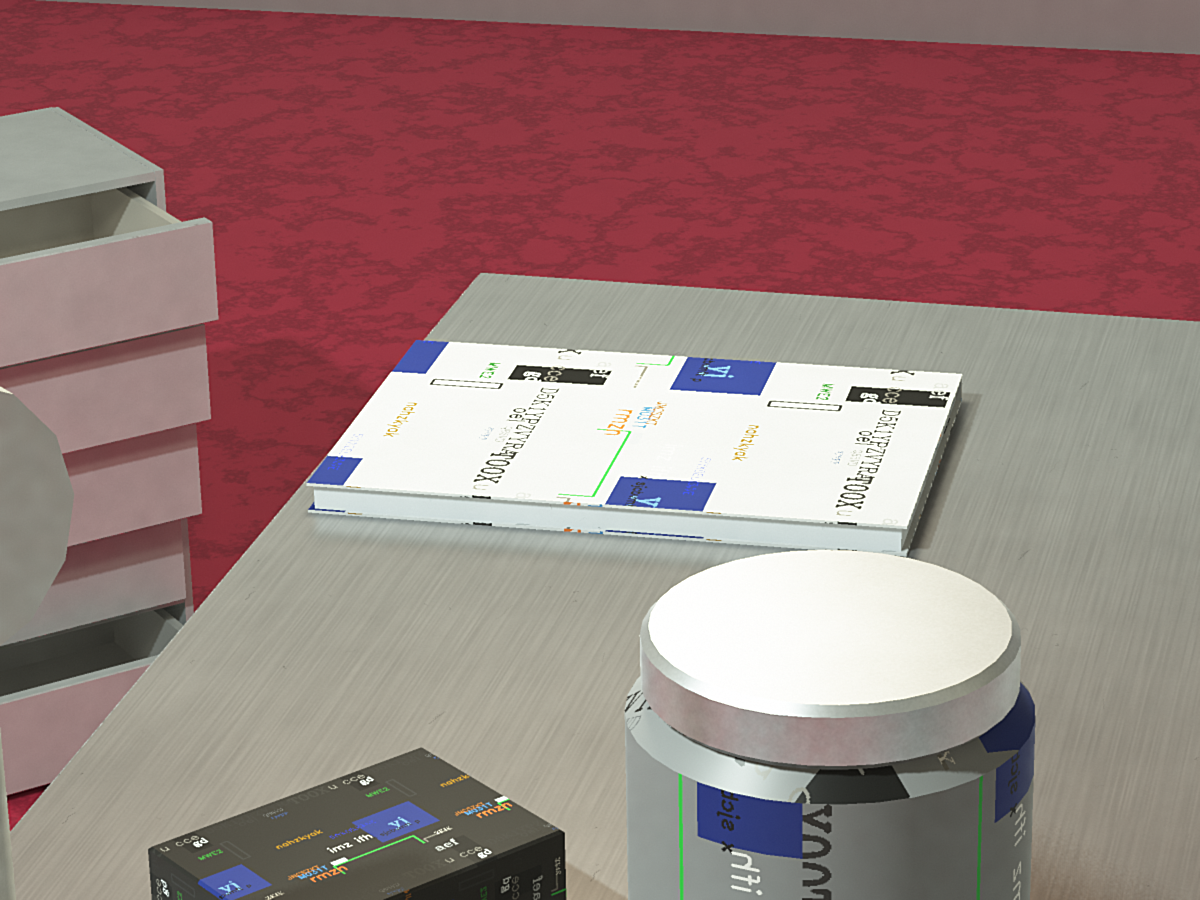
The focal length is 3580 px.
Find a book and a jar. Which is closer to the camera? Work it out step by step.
Book: at (646, 447), depth ≈ 122.0 cm
Jar: at (829, 736), depth ≈ 73.0 cm
Comparison: 73.0 < 122.0
Answer: jar
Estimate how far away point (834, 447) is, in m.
1.217
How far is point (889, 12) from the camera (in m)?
4.707
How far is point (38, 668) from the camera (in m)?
2.984
